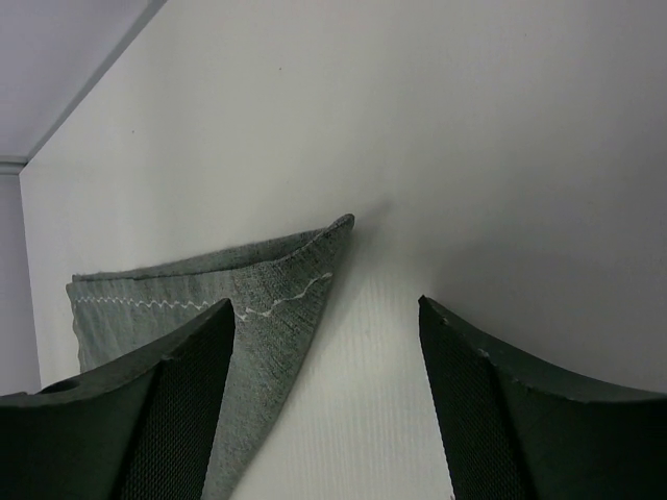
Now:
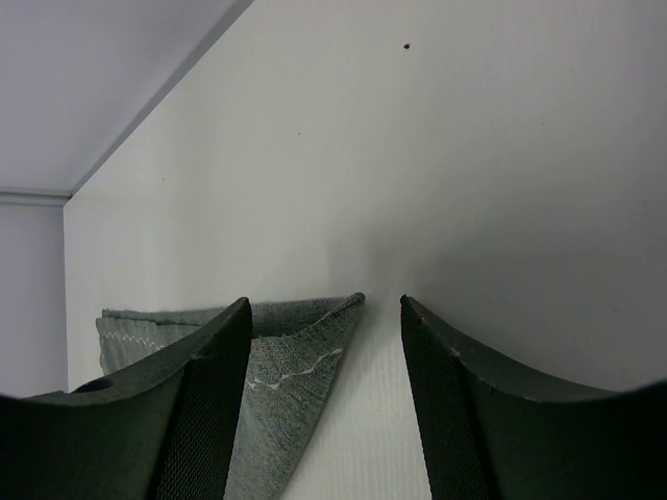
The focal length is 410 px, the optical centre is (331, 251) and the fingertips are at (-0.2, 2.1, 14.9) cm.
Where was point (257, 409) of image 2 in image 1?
[249, 341]
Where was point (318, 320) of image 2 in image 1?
[310, 241]
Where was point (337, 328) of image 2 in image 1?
[328, 250]
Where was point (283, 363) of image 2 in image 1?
[276, 287]
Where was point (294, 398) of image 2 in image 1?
[286, 324]
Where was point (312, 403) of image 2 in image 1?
[303, 329]
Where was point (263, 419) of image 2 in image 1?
[254, 350]
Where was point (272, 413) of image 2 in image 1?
[264, 341]
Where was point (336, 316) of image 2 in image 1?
[327, 236]
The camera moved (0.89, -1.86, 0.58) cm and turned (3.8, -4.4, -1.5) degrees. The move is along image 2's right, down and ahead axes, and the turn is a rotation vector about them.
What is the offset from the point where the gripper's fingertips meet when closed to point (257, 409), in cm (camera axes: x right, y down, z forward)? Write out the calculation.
Same point in image 1: (249, 341)
Lens distortion: small
Corrected for the turn = (249, 341) rotated by (-3.8, 4.4, 1.5) degrees = (278, 367)
Disparity in y = 367 - 409 = -42 px
Pixels from centre = 367 - 251 = 116 px
Depth = (focal length × move down - pixels from centre × move ahead) / disparity = (410 × (-1.86) - 116 × 0.58) / (-42) = (-762.6 - 67.28) / (-42) = -829.88 / (-42) = 19.8 cm
Right of the camera = (x - centre x) × depth / focal length = (257 - 331) × 19.8 / 410 = -3.6 cm
Down from the camera = (y - centre y) × depth / focal length = (409 - 251) × 19.8 / 410 = 7.6 cm
Offset = (right, down, depth) - fingertips = (-3.6, 7.6, 19.8) - (-0.2, 2.1, 14.9) = (-3.4, 5.5, 4.9) cm
Would the fingertips close on that exact spot? no
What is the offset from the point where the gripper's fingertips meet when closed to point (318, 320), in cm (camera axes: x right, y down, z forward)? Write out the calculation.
Same point in image 1: (310, 241)
Lens distortion: small
Corrected for the turn = (310, 241) rotated by (-3.8, 4.4, 1.5) degrees = (341, 268)
Disparity in y = 268 - 320 = -52 px
Pixels from centre = 268 - 251 = 17 px
Depth = (focal length × move down - pixels from centre × move ahead) / disparity = (410 × (-1.86) - 17 × 0.58) / (-52) = (-762.6 - 9.86) / (-52) = -772.46 / (-52) = 14.9 cm
Right of the camera = (x - centre x) × depth / focal length = (318 - 331) × 14.9 / 410 = -0.5 cm
Down from the camera = (y - centre y) × depth / focal length = (320 - 251) × 14.9 / 410 = 2.5 cm
Offset = (right, down, depth) - fingertips = (-0.5, 2.5, 14.9) - (-0.2, 2.1, 14.9) = (-0.3, 0.4, 0.0) cm
Would the fingertips close on that exact spot? yes
